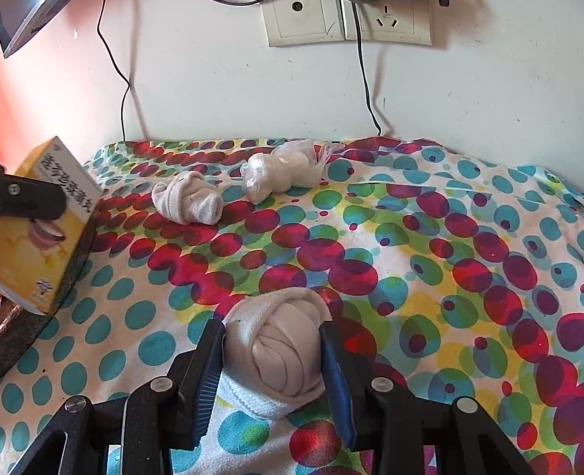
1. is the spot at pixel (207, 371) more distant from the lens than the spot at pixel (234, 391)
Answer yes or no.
No
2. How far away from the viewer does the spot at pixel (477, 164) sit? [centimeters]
Roughly 24.9 cm
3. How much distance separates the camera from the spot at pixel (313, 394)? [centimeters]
Roughly 10.3 cm
